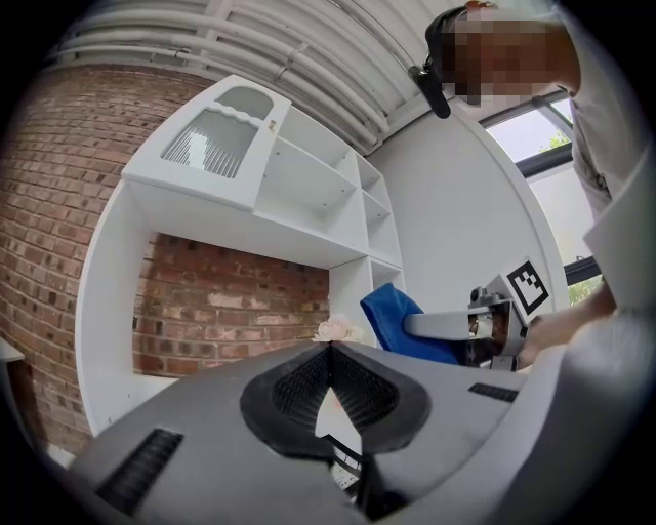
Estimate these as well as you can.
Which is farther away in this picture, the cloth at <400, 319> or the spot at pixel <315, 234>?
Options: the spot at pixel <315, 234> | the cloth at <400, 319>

the spot at pixel <315, 234>

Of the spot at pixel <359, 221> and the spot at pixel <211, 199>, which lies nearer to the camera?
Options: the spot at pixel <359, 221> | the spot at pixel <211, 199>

the spot at pixel <211, 199>

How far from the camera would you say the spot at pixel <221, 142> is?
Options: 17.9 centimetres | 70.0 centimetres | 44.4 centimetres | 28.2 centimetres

28.2 centimetres

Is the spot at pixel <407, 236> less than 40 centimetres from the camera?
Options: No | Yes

No

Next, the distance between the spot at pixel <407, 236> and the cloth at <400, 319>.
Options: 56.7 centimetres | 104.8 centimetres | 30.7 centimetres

104.8 centimetres

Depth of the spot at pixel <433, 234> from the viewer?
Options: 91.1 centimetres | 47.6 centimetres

91.1 centimetres

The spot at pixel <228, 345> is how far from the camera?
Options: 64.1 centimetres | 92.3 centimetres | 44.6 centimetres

44.6 centimetres

